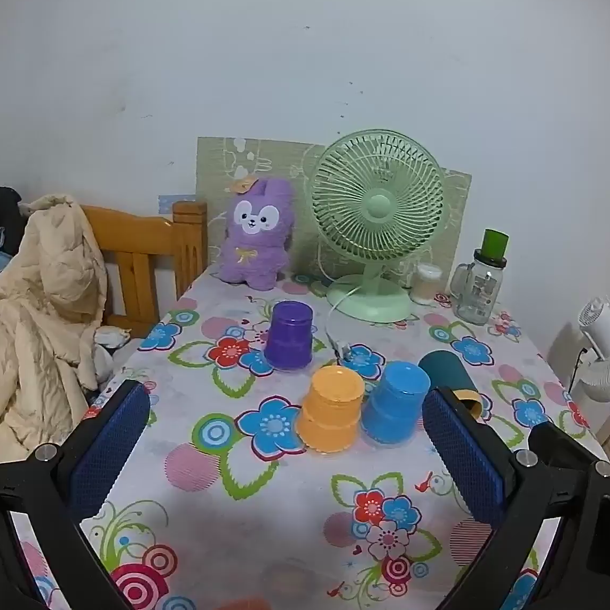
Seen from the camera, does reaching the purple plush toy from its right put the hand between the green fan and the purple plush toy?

Yes.

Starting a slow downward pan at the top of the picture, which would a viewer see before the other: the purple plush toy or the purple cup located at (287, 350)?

The purple plush toy.

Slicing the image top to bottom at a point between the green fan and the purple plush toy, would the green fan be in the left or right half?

Right.

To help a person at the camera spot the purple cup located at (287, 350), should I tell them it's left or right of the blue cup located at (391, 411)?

Left.

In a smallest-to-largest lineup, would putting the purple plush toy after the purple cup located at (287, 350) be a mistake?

No.

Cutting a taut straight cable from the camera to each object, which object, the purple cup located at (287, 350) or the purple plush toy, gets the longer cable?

The purple plush toy.

